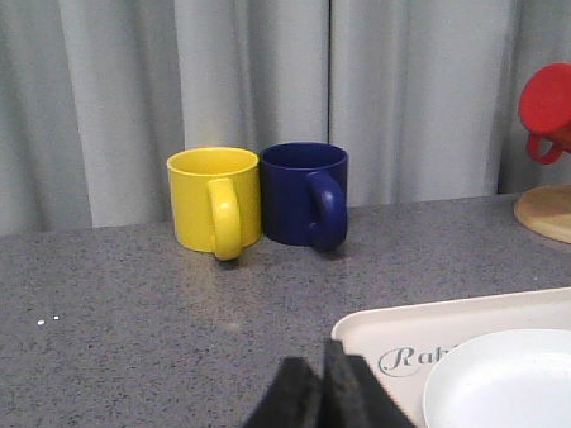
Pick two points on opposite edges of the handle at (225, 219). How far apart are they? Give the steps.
Real size ~ 7.2 cm
Opposite edges: (221, 179), (229, 259)
Apparent size = sqrt((229 - 221)**2 + (259 - 179)**2) = 80 px
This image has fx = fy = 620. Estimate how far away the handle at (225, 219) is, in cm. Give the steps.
Distance = focal length * real size / apparent size = 620 * 7.2 / 80 = 55.8 cm
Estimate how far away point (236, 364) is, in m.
0.44
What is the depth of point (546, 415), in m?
0.39
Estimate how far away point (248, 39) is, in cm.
63.5
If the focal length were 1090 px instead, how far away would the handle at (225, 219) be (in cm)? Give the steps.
Distance = focal length * real size / apparent size = 1090 * 7.2 / 80 = 98.1 cm
